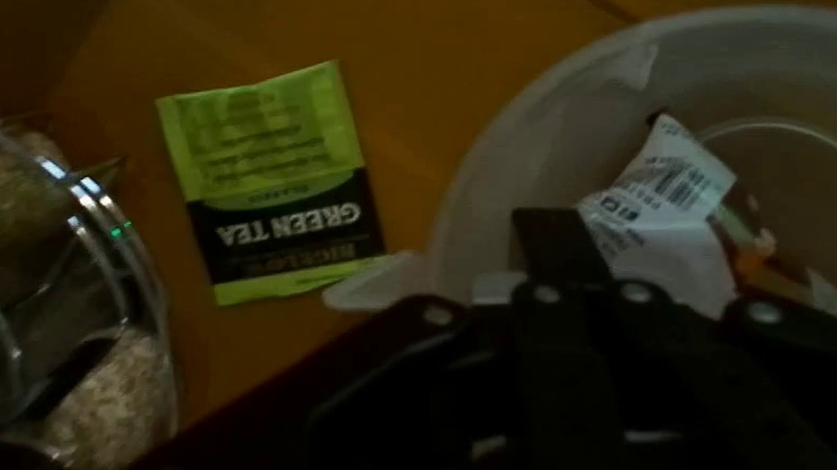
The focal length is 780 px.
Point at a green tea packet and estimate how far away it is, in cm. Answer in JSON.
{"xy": [263, 148], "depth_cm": 26.8}
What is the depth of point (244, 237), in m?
0.276
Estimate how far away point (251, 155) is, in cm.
26.9
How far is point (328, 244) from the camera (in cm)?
27.3
